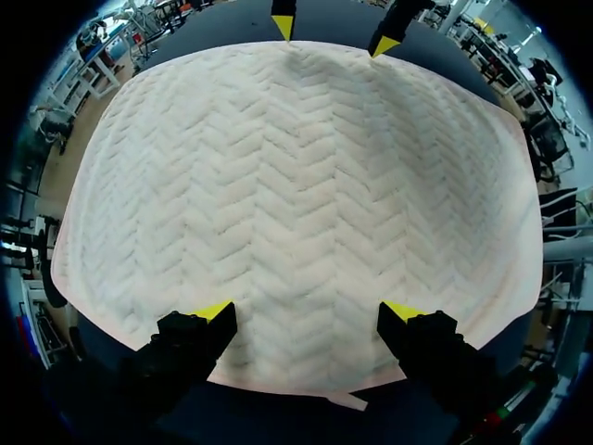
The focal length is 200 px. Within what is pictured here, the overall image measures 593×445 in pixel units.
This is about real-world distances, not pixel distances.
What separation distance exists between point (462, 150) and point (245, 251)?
8.56 inches

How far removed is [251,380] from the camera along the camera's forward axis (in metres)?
0.099

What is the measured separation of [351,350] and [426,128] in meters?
0.192

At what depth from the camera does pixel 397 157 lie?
0.130m

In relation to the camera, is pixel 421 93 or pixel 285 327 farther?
pixel 421 93

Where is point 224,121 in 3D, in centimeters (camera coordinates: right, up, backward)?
(-6.1, 8.2, -12.5)

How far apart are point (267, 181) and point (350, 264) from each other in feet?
0.242

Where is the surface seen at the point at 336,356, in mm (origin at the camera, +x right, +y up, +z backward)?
(21, -81, -106)

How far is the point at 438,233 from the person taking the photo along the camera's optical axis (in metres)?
0.124

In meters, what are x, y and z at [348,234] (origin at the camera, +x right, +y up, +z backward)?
(0.028, -0.003, -0.120)

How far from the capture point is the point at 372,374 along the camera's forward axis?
0.344ft

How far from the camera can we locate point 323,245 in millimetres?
117

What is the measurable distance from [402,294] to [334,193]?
0.270ft

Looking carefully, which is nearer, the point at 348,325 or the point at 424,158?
the point at 348,325

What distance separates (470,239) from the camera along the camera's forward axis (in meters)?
0.125

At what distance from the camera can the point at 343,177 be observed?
0.408 ft

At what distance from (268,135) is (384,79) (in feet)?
0.449

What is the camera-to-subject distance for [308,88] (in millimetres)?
133

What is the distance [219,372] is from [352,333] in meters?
0.094

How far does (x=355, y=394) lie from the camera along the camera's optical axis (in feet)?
0.332
